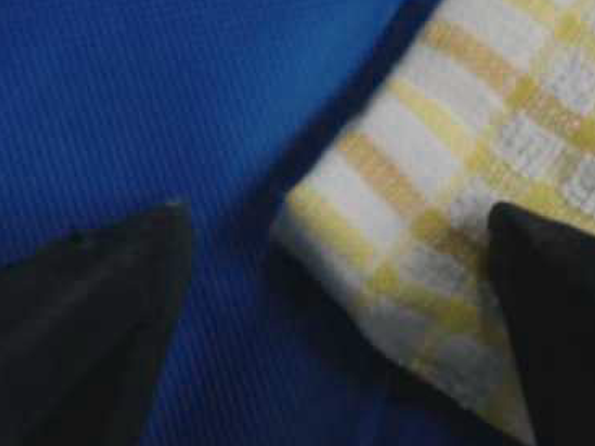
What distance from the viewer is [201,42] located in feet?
0.534

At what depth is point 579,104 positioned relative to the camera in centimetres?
16.7

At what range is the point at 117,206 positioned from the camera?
16.1cm

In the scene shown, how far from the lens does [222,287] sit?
15.9cm

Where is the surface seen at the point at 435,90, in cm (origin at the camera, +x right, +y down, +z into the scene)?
(2.2, -2.1, 16.1)

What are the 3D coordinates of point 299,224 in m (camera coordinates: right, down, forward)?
(0.000, 0.000, 0.156)

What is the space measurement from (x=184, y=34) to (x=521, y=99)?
54mm

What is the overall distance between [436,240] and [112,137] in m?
0.053

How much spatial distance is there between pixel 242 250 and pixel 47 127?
3.6 centimetres

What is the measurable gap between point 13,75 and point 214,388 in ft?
0.193

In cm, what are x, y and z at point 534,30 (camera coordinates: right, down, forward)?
(3.7, -3.0, 16.1)

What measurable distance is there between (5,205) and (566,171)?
89 millimetres

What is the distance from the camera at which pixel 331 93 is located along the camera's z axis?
0.165 m

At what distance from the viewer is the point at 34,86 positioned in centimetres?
16.2

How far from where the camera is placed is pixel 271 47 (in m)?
0.162

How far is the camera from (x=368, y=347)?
15.5cm

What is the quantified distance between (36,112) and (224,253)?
3.7 cm

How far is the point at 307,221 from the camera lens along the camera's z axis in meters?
0.154
